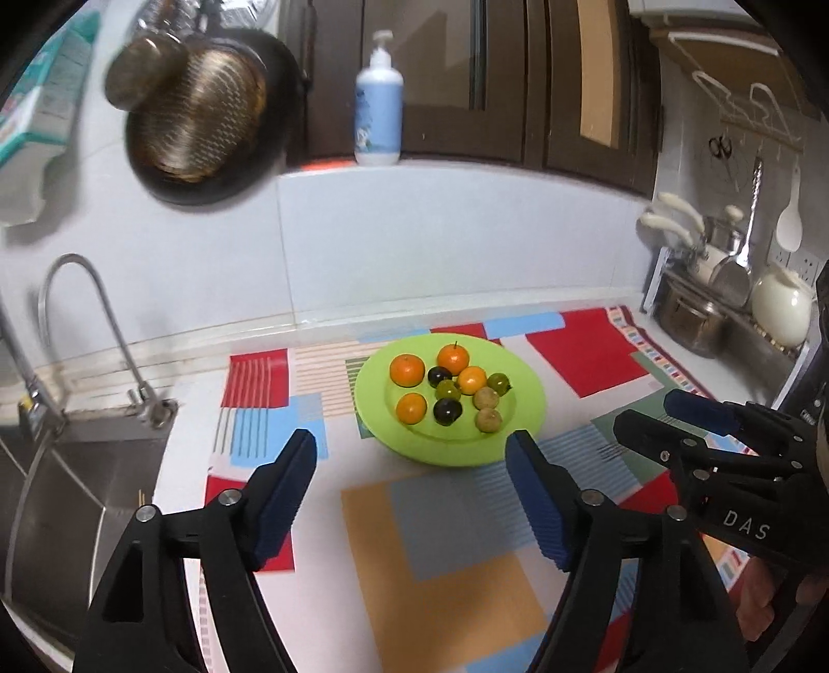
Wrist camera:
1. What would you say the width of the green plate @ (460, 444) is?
Approx. 21.5 cm.
